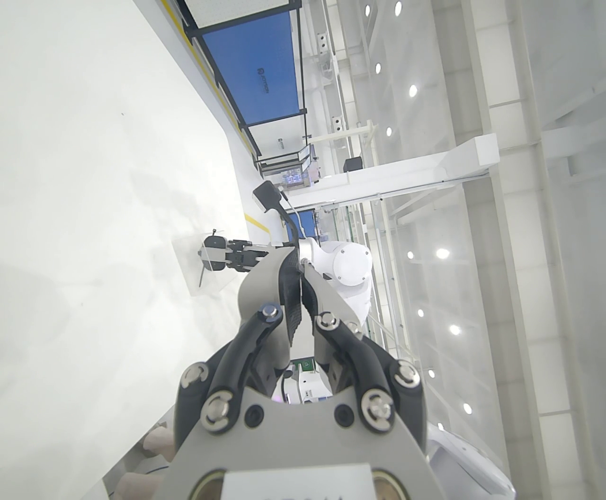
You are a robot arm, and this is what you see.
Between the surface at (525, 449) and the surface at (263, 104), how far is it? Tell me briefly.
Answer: Close to 5.32 m.
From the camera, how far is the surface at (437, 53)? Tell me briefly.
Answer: 2.70 m or so.
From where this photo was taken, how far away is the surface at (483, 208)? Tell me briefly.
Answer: Approximately 2.64 m.
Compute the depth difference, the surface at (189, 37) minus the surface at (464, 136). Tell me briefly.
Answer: Approximately -0.95 m.
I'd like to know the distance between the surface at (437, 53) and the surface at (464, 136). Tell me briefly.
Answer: They're about 1.16 m apart.
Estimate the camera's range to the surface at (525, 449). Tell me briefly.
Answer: I'd estimate 2.44 m.
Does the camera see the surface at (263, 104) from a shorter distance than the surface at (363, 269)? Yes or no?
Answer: No
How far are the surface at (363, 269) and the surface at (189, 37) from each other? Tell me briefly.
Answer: It comes to 2.53 m.
